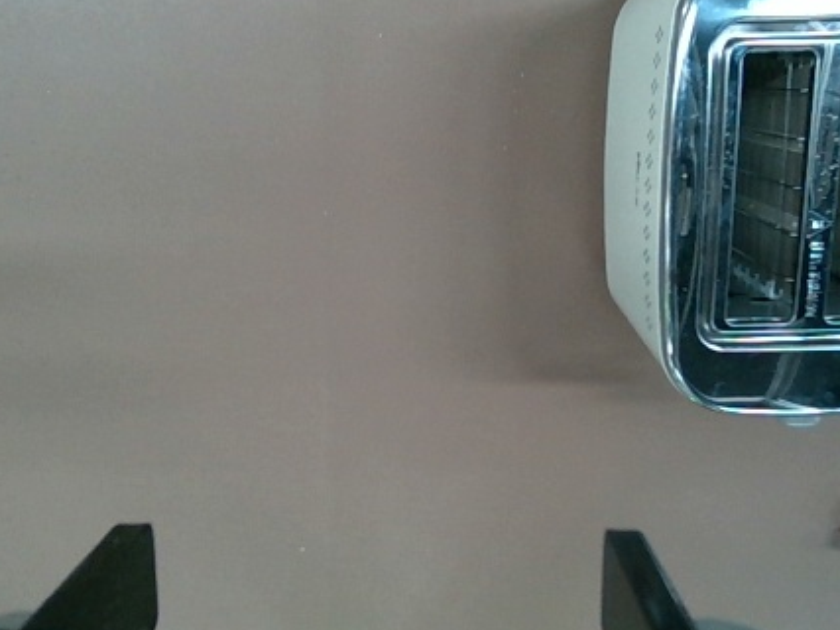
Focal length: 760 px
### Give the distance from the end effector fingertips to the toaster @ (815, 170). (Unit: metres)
Approximately 0.319 metres.

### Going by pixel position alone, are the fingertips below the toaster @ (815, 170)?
Yes.

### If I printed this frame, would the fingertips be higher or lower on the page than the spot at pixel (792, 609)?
Higher.

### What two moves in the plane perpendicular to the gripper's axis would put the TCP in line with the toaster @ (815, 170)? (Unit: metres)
Right: 0.205 metres, then up: 0.084 metres.

